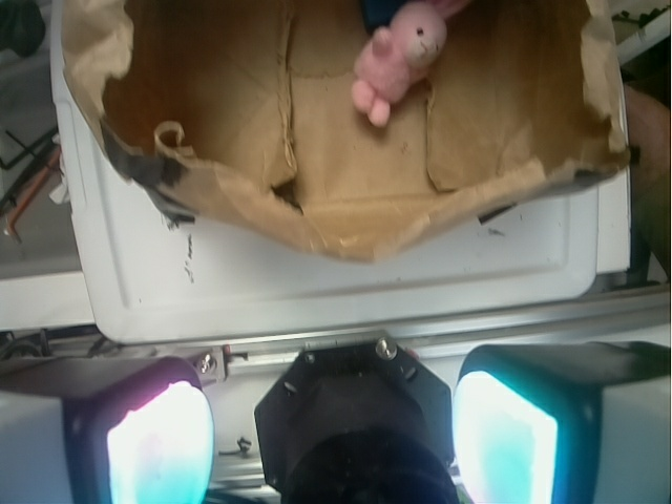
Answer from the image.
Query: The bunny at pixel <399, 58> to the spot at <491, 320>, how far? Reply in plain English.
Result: The 3D distance between the bunny at pixel <399, 58> and the spot at <491, 320> comes to 20.8 cm.
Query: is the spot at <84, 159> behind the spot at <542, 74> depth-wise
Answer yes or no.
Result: Yes.
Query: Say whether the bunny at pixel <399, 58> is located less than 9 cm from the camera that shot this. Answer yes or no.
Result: No.
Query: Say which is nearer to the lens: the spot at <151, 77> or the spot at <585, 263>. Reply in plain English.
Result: The nearer to the camera, of the spot at <151, 77> and the spot at <585, 263>, is the spot at <151, 77>.
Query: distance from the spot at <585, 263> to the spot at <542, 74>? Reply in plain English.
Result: The straight-line distance between the spot at <585, 263> and the spot at <542, 74> is 15.3 cm.
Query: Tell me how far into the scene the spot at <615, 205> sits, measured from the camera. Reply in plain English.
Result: The depth of the spot at <615, 205> is 27.1 cm.
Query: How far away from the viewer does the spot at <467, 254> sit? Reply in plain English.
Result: In camera coordinates, the spot at <467, 254> has a depth of 27.4 cm.
